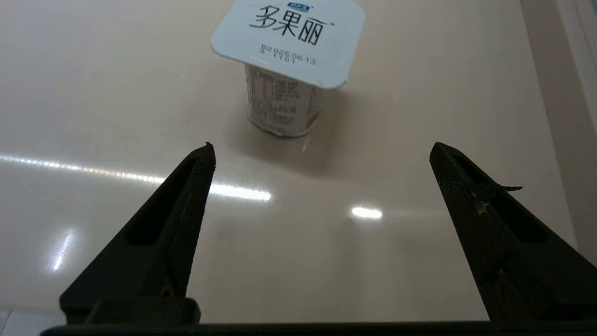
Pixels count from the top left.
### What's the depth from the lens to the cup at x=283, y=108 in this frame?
6.4in

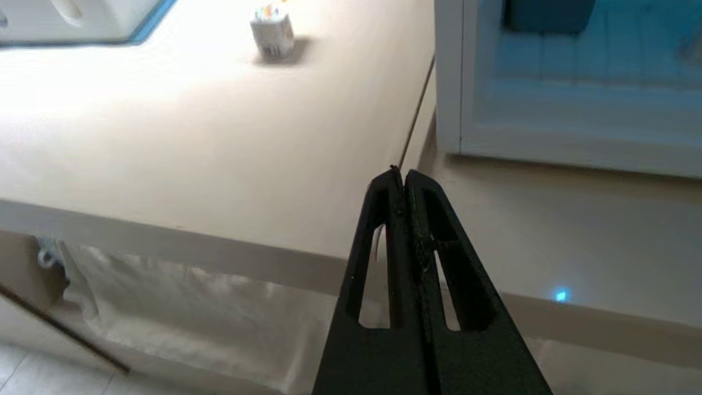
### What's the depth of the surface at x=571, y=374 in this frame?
26.8in

